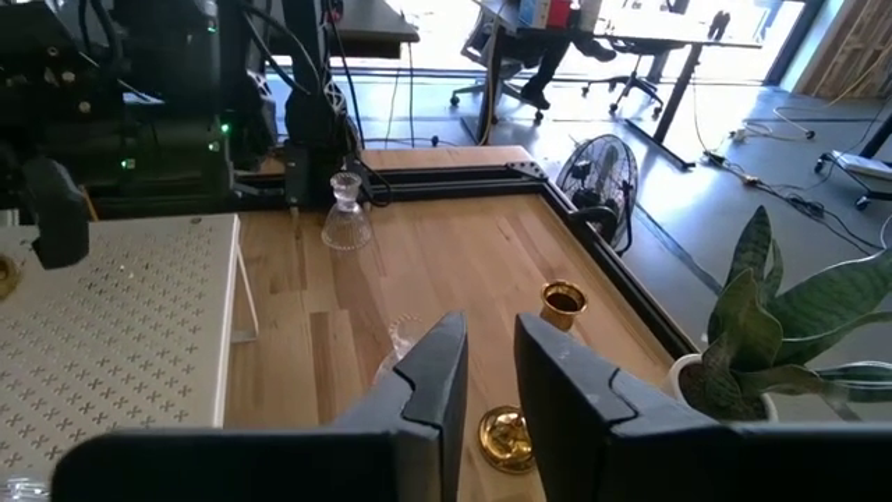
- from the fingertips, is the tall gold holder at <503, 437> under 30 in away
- Yes.
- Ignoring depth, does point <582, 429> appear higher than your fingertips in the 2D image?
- No.
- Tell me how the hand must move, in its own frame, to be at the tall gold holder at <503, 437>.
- Right by 1.4 in; down by 10.2 in; forward by 9.6 in.
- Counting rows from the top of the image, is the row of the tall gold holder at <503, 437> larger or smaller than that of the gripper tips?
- Larger.
